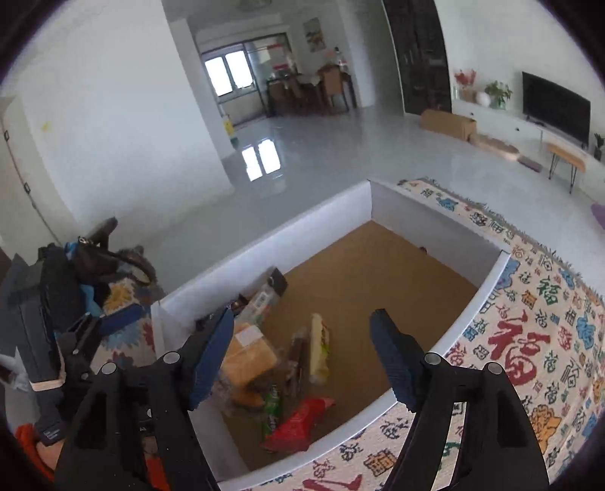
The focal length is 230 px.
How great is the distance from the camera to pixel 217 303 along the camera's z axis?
0.398 metres

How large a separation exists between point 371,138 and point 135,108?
92.33 inches

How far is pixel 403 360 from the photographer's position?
2.91 inches

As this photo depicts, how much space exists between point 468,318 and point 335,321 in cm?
20.2

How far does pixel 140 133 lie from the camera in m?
1.304

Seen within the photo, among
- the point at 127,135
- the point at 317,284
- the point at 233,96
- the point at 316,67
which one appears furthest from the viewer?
the point at 233,96

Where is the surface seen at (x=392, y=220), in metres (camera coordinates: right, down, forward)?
(0.185, -0.060, 0.437)

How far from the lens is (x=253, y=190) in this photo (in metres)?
2.008

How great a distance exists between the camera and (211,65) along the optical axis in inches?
141.26

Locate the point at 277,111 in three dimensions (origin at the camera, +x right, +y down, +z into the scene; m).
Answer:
(-0.464, -2.970, 4.361)

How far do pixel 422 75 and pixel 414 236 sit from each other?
3081mm

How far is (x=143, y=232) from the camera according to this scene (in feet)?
5.659

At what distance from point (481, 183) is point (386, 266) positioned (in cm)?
164.3

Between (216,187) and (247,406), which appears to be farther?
(216,187)

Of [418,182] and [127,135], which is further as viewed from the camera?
[127,135]

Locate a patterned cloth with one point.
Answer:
(529, 340)

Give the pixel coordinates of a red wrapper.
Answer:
(299, 421)

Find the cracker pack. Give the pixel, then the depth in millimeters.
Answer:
(320, 349), 307 millimeters

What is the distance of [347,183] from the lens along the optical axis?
171.4 cm

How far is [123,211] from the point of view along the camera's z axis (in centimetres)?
152.6
